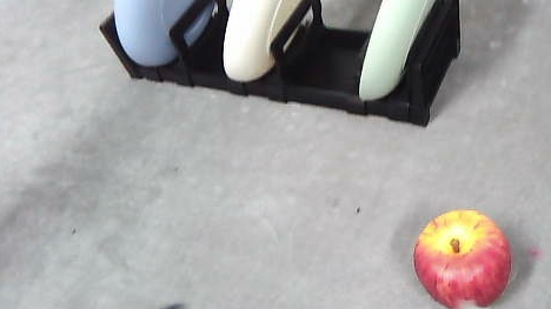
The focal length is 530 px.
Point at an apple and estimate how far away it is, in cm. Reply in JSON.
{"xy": [462, 250], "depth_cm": 38.7}
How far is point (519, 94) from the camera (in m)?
0.54
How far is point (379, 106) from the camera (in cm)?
54.8
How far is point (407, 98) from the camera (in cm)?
52.7
